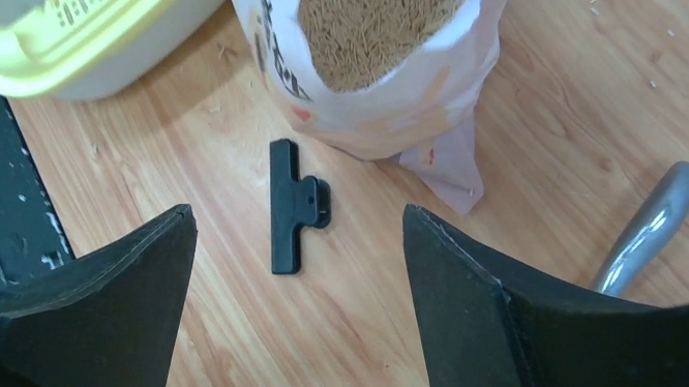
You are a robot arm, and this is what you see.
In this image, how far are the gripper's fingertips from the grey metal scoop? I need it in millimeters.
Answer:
219 millimeters.
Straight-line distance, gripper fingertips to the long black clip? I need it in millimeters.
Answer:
174 millimeters.
